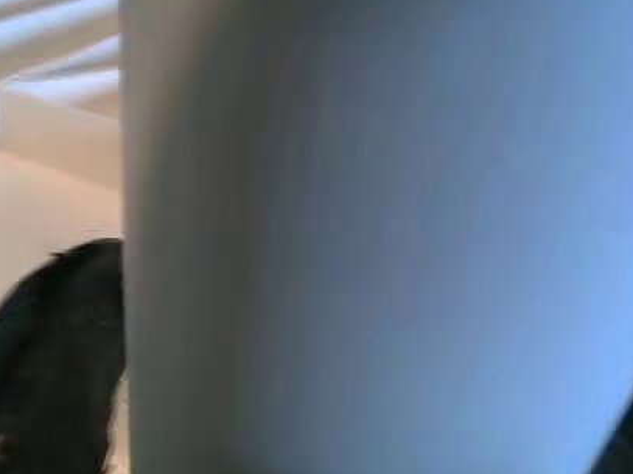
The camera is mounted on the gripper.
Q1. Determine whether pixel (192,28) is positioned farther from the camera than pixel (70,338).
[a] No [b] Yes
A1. [a] No

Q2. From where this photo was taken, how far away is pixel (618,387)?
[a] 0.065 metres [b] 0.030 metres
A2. [a] 0.065 metres

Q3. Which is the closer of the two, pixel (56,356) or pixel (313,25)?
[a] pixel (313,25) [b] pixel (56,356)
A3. [a] pixel (313,25)

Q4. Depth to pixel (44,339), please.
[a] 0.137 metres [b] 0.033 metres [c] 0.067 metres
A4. [c] 0.067 metres

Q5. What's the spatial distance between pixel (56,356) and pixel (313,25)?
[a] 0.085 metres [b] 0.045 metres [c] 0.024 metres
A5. [b] 0.045 metres

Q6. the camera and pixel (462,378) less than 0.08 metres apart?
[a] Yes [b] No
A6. [a] Yes

